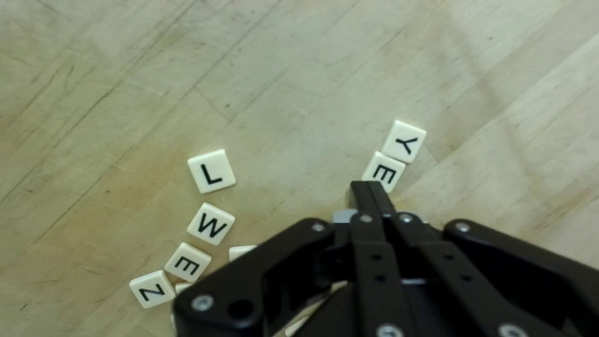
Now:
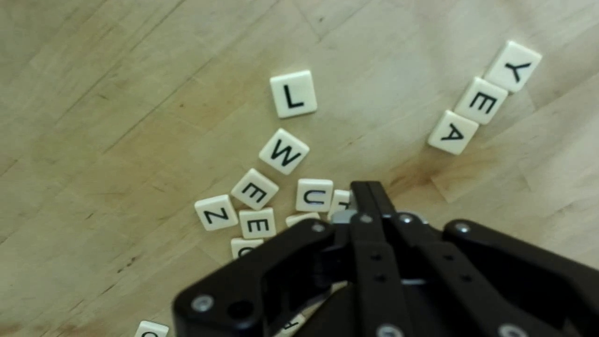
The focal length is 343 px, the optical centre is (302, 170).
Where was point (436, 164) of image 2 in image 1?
hidden
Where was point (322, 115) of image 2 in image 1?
[242, 187]
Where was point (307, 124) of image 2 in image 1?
[230, 196]
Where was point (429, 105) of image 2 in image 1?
[340, 168]
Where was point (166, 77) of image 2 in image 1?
[90, 167]
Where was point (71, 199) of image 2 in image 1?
[3, 292]
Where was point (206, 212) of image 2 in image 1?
[141, 290]
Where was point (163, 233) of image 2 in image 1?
[101, 316]
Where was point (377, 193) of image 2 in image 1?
on the gripper
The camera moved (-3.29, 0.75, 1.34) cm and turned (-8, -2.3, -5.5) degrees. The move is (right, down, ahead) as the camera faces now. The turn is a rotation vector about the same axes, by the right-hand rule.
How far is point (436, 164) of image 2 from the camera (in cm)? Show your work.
Same point in image 1: hidden, so can't triangulate
Depth ≈ 18.4 cm
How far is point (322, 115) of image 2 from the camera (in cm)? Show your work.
Same point in image 1: (242, 187)
Lens distortion: small
Without the rotation = (242, 187) rotated by (8, 2.3, 5.5) degrees = (257, 134)
Parallax in x = 257 - 322 = -65 px
Pixels from centre = 257 - 302 = -45 px
Depth = (focal length * move right - pixels from centre * move ahead) / parallax = (343 * (-3.29) - (-45) * 1.34) / (-65) = (-1128.47 - (-60.3)) / (-65) = -1068.17 / (-65) = 16.4 cm
